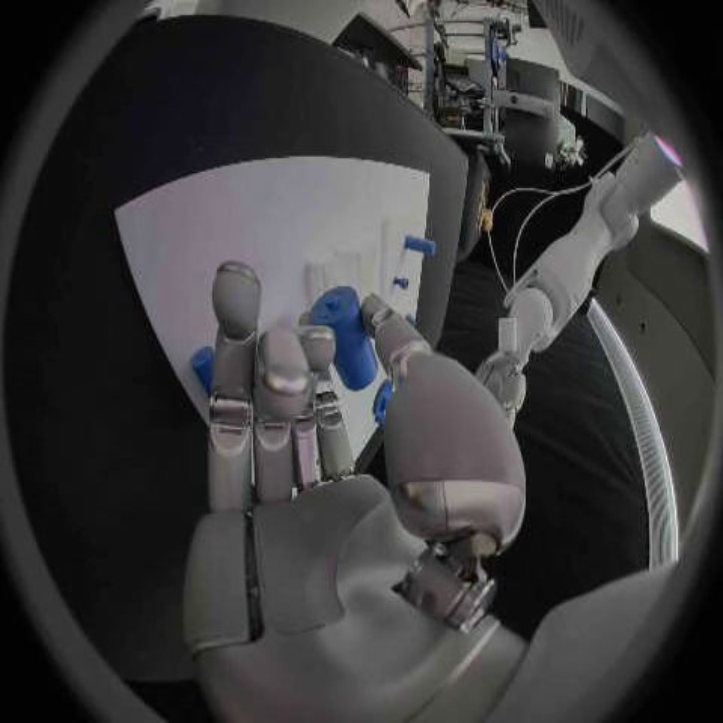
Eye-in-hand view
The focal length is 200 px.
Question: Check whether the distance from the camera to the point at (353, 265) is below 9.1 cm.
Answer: No

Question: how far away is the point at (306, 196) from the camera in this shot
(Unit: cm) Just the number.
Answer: 14

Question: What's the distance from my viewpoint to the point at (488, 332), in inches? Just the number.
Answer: 59

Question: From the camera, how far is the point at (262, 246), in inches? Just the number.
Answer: 5

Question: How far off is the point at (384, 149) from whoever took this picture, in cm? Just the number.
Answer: 19

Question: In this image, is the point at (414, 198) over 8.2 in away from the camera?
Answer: Yes

